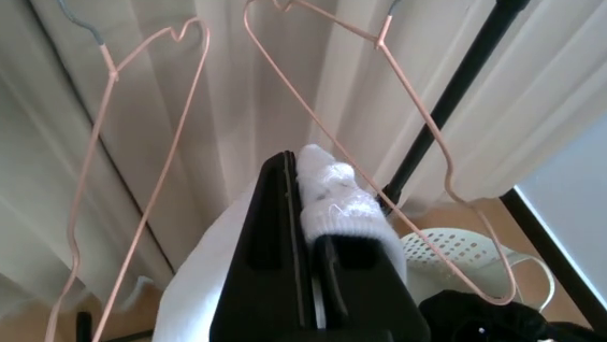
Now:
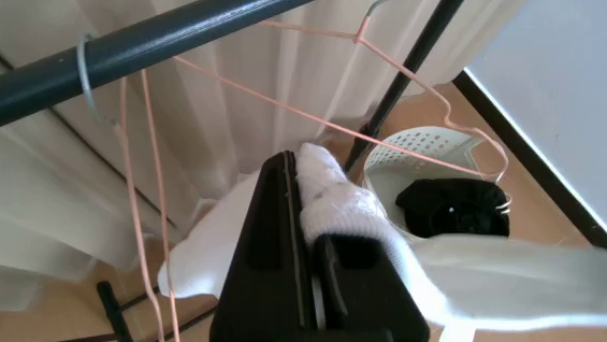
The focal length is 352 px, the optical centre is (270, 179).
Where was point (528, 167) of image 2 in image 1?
[582, 308]
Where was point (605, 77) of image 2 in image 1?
out of view
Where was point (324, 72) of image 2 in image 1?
[360, 146]
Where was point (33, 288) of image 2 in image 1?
[16, 302]
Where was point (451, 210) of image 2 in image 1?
[482, 330]
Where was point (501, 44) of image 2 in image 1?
[555, 166]
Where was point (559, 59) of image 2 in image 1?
out of view
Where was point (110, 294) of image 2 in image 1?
[87, 327]
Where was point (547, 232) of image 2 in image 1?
out of view
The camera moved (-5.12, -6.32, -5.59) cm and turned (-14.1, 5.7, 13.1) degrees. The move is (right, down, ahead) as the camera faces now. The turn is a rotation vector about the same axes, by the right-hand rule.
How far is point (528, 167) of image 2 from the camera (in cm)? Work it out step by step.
Match in image 1: (582, 308)
Lens distortion: too large to triangulate
Depth ≈ 151.4 cm
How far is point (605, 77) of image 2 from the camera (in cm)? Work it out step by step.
Match in image 1: out of view, so can't triangulate
Depth ≈ 111.9 cm
